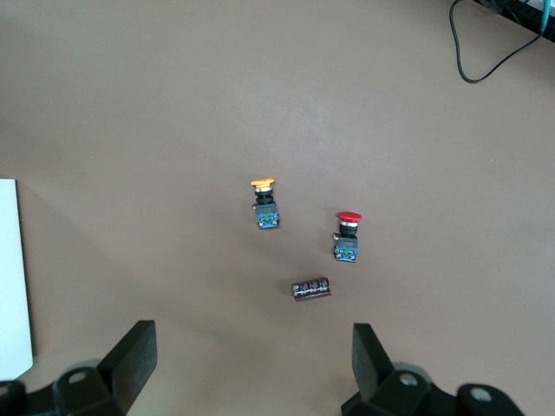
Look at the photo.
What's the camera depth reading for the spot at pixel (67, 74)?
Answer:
57 cm
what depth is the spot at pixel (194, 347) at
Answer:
61 cm
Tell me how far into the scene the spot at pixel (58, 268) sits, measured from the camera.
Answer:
61 cm
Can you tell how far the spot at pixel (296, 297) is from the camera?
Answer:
57 cm
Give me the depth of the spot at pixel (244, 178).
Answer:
57 cm
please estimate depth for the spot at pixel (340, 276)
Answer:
58 cm
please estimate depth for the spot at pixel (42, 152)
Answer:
59 cm
